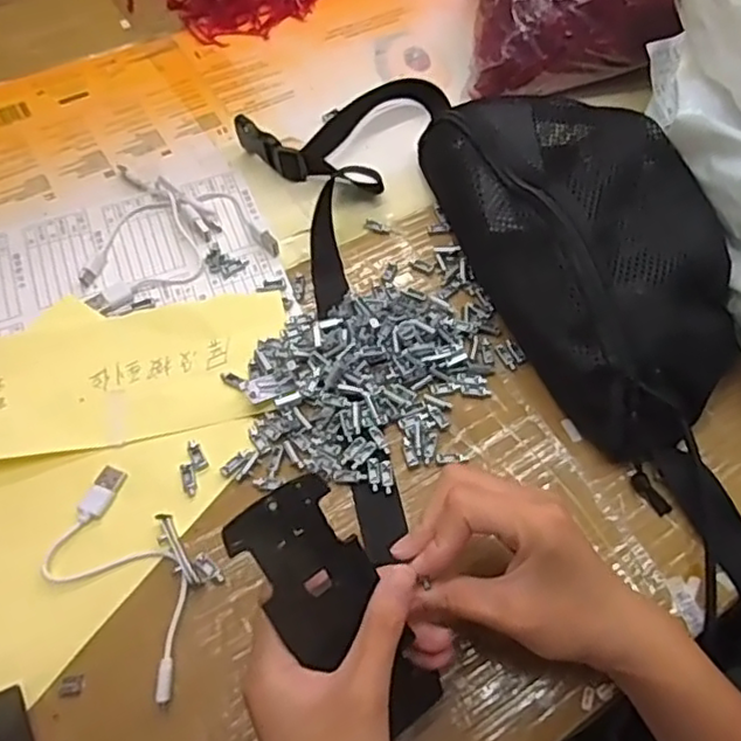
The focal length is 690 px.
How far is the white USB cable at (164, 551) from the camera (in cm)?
34.7
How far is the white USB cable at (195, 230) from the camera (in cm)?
47.4
